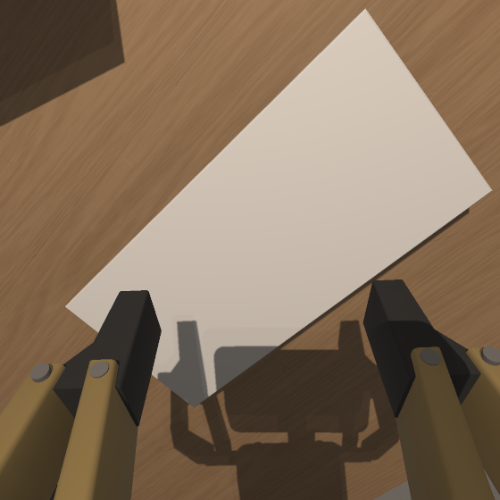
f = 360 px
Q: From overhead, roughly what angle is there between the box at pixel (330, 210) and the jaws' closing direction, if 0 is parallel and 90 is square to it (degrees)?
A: 40 deg.
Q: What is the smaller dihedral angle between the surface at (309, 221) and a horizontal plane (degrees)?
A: 0 deg.
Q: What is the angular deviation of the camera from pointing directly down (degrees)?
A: 22 deg.
